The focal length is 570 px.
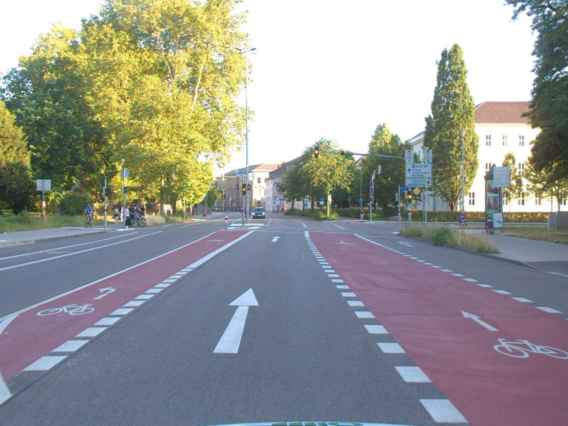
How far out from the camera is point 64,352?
5934 millimetres

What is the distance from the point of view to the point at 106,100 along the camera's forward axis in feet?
210

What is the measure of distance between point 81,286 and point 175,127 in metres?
61.2

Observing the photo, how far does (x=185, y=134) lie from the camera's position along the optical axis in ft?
199

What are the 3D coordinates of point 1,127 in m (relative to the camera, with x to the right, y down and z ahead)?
(-29.75, -8.63, 60.56)

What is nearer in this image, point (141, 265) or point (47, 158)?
point (141, 265)

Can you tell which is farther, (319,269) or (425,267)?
(425,267)

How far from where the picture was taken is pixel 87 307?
8586 mm

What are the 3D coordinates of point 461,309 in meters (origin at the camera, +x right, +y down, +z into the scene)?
(2.73, 1.41, 8.79)

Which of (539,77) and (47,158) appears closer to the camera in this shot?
(539,77)

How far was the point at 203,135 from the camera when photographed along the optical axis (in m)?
69.8

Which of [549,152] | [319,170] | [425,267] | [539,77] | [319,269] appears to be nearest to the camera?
[319,269]

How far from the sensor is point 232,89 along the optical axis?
238 ft

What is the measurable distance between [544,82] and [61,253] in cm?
2862

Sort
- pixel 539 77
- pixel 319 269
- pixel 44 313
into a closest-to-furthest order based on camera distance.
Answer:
pixel 44 313 → pixel 319 269 → pixel 539 77

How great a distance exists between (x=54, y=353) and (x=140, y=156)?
170 feet

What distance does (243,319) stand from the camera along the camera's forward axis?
7.74m

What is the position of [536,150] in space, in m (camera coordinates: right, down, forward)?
(14.18, -3.34, 32.03)

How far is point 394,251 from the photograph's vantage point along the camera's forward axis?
822 inches

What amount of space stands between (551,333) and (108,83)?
65149 mm

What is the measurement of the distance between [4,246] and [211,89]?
45.2 m

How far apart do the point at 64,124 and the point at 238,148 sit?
22479 millimetres

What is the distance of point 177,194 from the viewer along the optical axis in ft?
205
